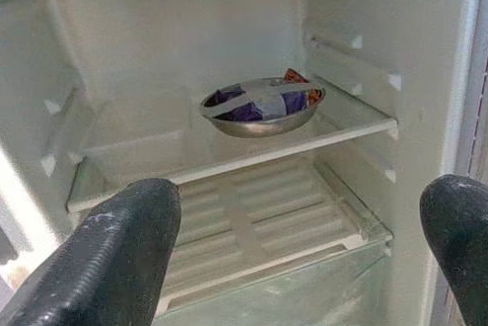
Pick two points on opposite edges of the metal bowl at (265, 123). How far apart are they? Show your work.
True size ≈ 11.0 cm
Endpoints: (219, 129), (309, 118)
Size in the image = √((309 - 219)² + (129 - 118)²) = 91 px
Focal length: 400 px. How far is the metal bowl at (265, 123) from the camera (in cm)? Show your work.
Distance from the camera = focal length × true size / size in the image = 400 × 11.0 / 91 = 48.4 cm
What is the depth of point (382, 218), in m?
0.583
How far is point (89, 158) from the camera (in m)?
0.423
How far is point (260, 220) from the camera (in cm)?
59.3
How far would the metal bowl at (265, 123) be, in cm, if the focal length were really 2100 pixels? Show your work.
Distance from the camera = focal length × true size / size in the image = 2100 × 11.0 / 91 = 253.8 cm
